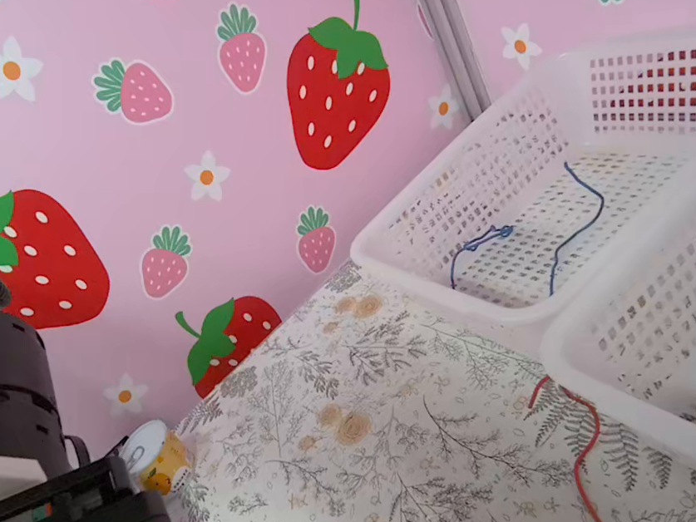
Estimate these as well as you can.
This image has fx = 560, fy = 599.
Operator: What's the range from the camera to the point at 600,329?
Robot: 422 millimetres
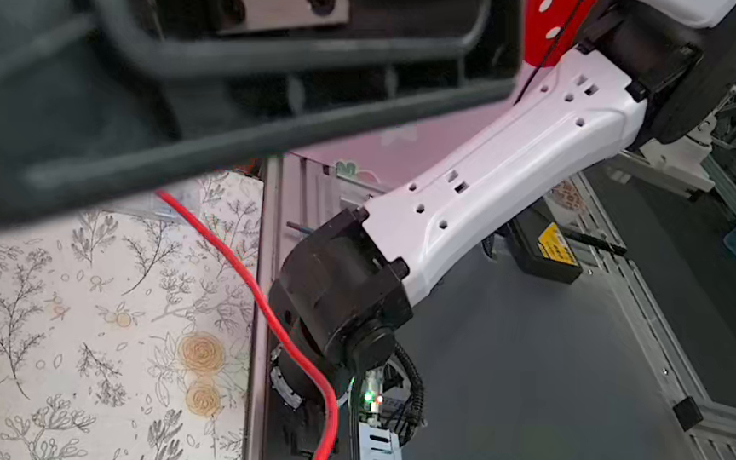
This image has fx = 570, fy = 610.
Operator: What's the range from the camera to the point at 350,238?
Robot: 394 millimetres
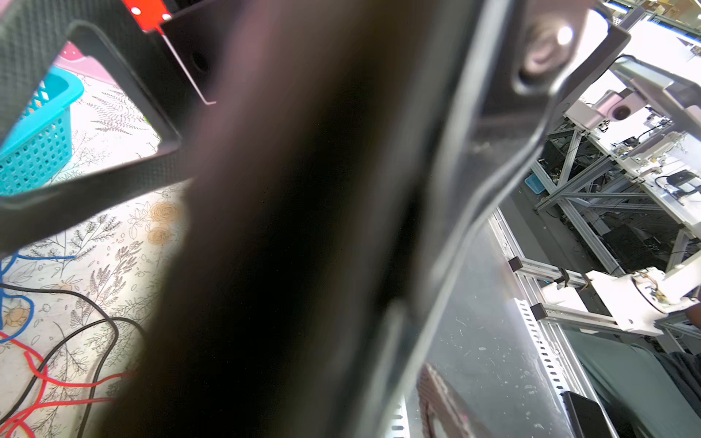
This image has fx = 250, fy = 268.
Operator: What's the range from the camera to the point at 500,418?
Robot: 378 millimetres
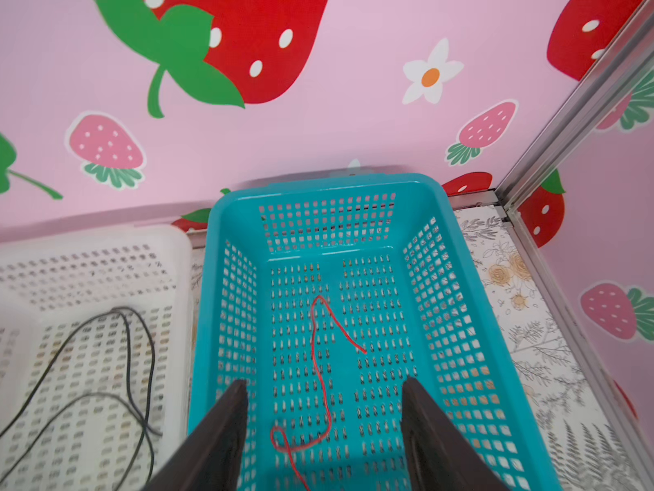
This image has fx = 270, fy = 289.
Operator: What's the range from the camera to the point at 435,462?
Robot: 70 millimetres
